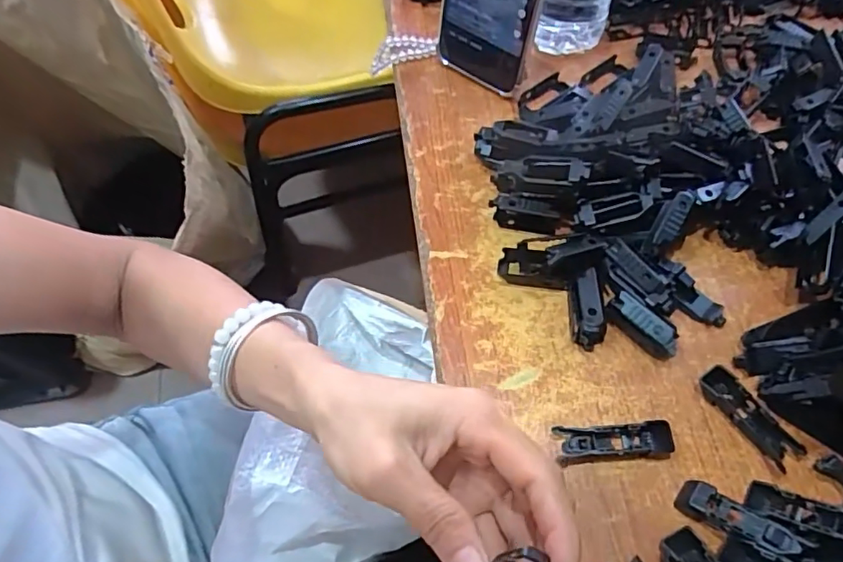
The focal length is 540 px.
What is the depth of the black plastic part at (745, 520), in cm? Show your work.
Endpoints: (678, 492), (802, 554)
Real size: about 7.4 cm
Apparent size = sqrt((802 - 678)^2 + (554 - 492)^2) = 139 px
Distance from the camera = focal length * real size / apparent size = 540 * 7.4 / 139 = 28.7 cm
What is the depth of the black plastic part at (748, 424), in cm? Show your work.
Endpoints: (709, 369), (798, 457)
Real size: about 7.6 cm
Apparent size = sqrt((798 - 709)^2 + (457 - 369)^2) = 125 px
Distance from the camera = focal length * real size / apparent size = 540 * 7.6 / 125 = 32.8 cm
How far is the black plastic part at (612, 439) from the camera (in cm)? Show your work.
Endpoints: (560, 445), (673, 438)
Real size: about 6.7 cm
Apparent size = sqrt((673 - 560)^2 + (445 - 438)^2) = 113 px
Distance from the camera = focal length * real size / apparent size = 540 * 6.7 / 113 = 32.0 cm
